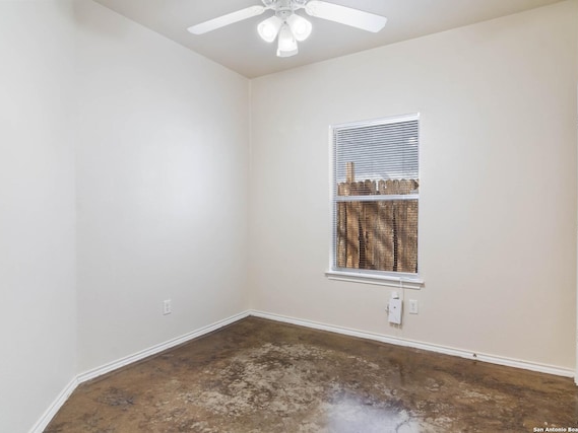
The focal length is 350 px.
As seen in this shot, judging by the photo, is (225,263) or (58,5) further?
(225,263)

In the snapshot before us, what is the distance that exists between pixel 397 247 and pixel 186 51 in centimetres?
266

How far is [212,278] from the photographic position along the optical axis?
11.6 ft

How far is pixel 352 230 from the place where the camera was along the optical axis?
347cm

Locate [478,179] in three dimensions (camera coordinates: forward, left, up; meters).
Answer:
(2.75, -1.52, 0.29)

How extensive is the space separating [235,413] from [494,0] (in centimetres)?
322

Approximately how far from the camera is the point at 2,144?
165 centimetres

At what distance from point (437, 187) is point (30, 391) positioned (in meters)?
3.05

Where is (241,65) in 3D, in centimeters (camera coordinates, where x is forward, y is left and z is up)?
(361, 49, 156)

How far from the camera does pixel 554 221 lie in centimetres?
248

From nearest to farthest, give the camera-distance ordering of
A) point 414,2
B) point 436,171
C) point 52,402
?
point 52,402 → point 414,2 → point 436,171

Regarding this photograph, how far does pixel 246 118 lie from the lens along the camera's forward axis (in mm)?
3975

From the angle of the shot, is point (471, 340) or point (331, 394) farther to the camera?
point (471, 340)

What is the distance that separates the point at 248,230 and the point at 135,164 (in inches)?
60.6

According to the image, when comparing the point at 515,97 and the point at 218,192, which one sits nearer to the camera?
the point at 515,97

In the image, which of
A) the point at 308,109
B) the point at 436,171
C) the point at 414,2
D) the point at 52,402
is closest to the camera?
the point at 52,402

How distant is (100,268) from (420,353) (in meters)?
2.62

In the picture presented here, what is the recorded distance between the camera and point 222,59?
11.4ft

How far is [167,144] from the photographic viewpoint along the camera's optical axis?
3074 mm

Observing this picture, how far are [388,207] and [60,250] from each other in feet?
8.53

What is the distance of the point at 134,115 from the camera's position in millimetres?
2802

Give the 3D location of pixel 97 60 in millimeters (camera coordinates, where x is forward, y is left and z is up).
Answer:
(2516, 1370, 1117)

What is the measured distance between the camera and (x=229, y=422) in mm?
1968
